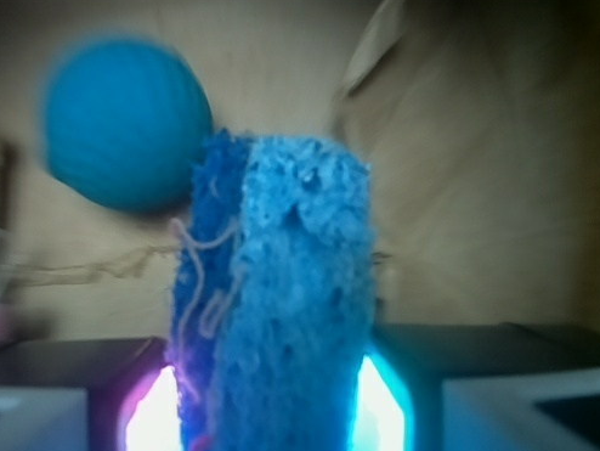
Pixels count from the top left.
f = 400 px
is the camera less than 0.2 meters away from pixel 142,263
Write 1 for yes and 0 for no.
1

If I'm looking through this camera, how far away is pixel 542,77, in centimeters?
12 centimeters

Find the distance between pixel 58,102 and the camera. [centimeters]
8 centimeters

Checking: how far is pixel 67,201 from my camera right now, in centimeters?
11 centimeters

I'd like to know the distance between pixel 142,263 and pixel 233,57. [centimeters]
7 centimeters

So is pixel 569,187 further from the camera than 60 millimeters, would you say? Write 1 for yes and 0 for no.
1

